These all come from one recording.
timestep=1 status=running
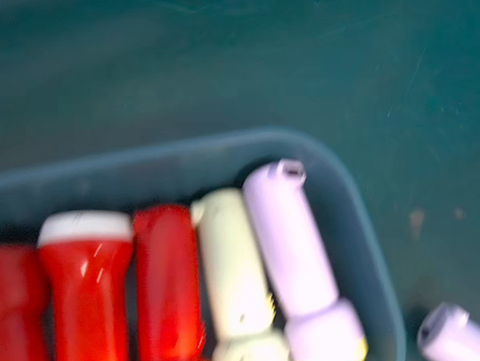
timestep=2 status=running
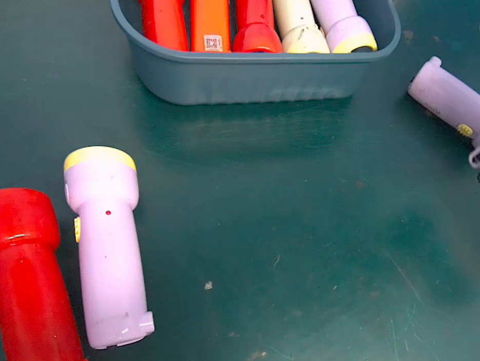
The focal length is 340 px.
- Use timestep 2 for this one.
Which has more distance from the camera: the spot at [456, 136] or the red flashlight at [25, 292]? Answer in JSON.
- {"answer": "spot at [456, 136]"}
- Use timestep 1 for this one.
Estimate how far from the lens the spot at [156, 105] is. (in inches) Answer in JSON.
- {"answer_in": 11}
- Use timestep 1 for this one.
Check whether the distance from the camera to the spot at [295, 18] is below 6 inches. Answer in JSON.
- {"answer": false}
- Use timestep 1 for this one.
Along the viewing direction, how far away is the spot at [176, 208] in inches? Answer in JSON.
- {"answer_in": 9}
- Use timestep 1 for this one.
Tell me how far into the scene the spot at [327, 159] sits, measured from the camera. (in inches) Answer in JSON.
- {"answer_in": 8}
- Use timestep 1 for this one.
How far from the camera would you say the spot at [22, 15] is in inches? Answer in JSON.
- {"answer_in": 11}
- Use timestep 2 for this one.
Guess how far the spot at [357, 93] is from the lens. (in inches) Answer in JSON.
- {"answer_in": 14}
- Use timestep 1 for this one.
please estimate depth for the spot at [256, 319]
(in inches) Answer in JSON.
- {"answer_in": 7}
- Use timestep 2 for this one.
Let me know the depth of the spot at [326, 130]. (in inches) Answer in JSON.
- {"answer_in": 13}
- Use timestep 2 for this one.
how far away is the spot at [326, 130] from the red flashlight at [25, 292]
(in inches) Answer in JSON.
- {"answer_in": 10}
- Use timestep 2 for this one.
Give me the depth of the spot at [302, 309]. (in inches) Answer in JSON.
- {"answer_in": 10}
